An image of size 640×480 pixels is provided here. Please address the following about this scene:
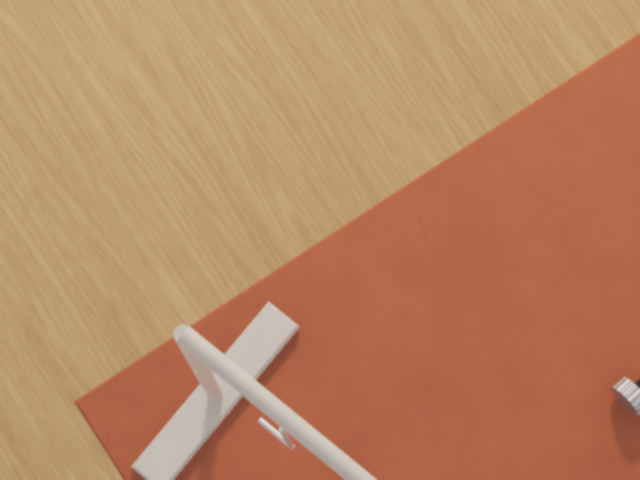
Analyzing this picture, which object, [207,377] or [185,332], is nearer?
[185,332]

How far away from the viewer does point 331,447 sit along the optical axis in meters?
0.92

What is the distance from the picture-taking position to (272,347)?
125.3 cm

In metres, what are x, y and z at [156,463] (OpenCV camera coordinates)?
(-0.121, 0.165, 1.236)

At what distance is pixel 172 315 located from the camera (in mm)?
1900

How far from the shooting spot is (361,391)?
4.130 ft

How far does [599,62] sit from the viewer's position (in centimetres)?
131.1

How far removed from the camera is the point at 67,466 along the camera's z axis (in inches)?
73.44

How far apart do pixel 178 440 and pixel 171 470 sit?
0.89 inches

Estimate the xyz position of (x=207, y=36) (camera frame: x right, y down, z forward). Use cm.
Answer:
(-13.2, -24.0, 196.7)

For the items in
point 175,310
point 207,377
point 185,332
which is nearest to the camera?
point 185,332

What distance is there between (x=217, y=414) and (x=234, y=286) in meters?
0.67

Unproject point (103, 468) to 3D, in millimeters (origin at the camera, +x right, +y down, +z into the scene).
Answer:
(-242, 255, 1865)

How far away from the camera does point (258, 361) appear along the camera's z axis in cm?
125.1

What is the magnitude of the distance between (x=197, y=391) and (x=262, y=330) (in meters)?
0.07

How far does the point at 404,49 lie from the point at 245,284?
336 millimetres

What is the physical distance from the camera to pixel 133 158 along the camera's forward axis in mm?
1937

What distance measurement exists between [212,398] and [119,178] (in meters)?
0.76

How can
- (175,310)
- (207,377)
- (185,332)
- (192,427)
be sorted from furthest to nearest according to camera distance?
(175,310) > (192,427) > (207,377) > (185,332)

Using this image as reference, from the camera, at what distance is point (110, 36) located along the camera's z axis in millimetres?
1966

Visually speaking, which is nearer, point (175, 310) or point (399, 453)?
point (399, 453)

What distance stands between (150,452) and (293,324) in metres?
0.14

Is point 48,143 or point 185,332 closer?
point 185,332
